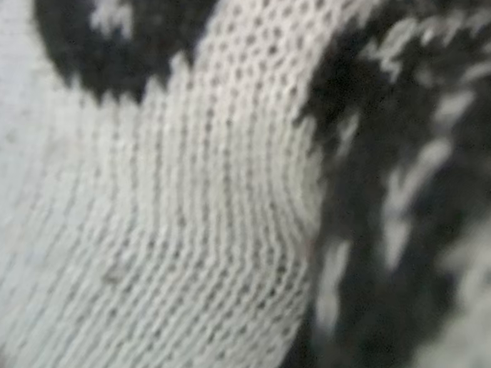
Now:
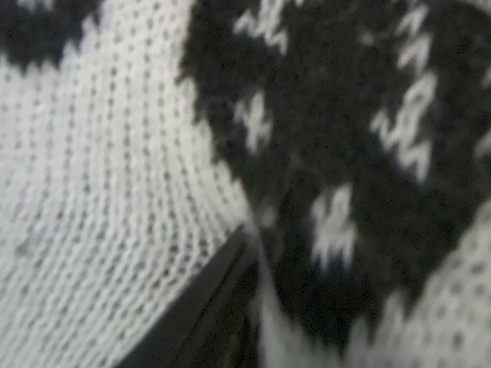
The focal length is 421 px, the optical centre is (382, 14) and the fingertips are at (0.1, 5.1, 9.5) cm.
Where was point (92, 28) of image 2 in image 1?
[183, 67]
